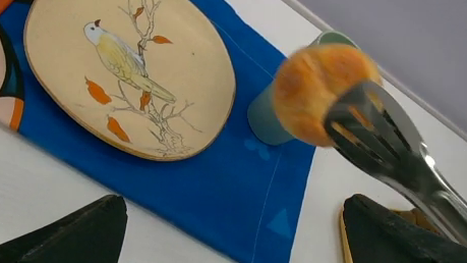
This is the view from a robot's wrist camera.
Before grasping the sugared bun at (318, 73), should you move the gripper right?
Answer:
yes
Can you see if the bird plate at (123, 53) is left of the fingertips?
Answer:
yes
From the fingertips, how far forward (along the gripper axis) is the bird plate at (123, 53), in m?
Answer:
0.227 m
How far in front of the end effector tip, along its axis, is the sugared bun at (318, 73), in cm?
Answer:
10.7 cm
